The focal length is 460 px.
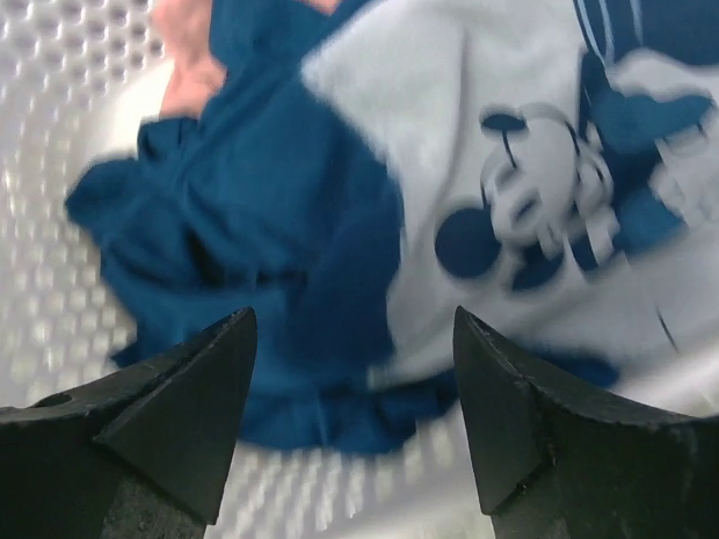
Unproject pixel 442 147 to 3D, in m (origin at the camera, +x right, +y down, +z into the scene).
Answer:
(0.026, -0.038, 0.140)

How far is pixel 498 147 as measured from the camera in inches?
5.81

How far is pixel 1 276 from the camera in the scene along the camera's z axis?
175mm

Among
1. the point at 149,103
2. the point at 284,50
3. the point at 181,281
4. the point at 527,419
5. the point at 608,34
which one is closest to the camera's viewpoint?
the point at 527,419

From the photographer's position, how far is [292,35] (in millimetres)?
157

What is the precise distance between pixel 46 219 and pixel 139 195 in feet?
0.150

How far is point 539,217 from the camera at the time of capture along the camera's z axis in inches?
5.76

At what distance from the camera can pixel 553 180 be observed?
5.65 inches

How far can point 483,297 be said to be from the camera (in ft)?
0.510

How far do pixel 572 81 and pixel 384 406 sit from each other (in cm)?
12.3

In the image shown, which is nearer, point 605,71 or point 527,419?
point 527,419

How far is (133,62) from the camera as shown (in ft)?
0.679

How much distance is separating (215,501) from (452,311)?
0.302ft

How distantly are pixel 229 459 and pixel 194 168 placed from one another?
0.341 feet

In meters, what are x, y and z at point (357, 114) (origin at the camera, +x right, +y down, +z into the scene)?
(-0.001, -0.048, 0.142)

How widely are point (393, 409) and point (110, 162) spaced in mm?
161

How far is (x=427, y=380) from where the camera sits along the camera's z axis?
0.168 m

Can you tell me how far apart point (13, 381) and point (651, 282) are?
0.705ft

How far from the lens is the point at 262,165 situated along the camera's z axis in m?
0.155

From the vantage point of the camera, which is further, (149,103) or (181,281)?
(149,103)

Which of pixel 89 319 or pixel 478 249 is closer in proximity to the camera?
pixel 478 249

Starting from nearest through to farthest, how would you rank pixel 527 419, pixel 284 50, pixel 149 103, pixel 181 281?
pixel 527 419 → pixel 284 50 → pixel 181 281 → pixel 149 103

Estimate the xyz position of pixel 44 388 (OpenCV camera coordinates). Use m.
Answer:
(-0.117, 0.044, 0.170)
